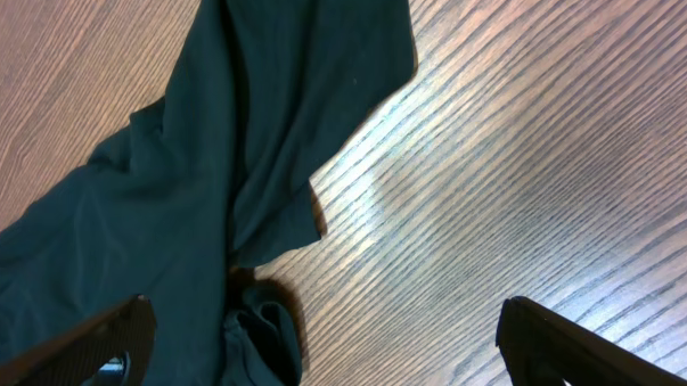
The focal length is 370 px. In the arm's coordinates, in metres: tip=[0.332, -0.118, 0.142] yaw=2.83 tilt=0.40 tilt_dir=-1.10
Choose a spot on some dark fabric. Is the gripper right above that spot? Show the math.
Dark fabric: pixel (183, 204)
Spot straight below the gripper: (394, 202)
Error right in the image ~ -0.153 m
Error up in the image ~ -0.009 m
Image right, in the arm's axes = (cos(yaw), sin(yaw)) = (cos(2.83), sin(2.83)) = (-0.952, 0.307)
Image up, in the arm's axes = (-sin(yaw), cos(yaw)) = (-0.307, -0.952)
Move = error right * image right + error up * image up = -0.153 * (-0.952, 0.307) + (-0.009) * (-0.307, -0.952) = (0.148, -0.038) m
Target = tip + move = (0.332, -0.118) + (0.148, -0.038) = (0.480, -0.156) m
Distance to move = sqrt(0.148**2 + (-0.038)**2) = 0.153 m
Lined up (within 0.02 m)? 0.153 >= 0.02, so no
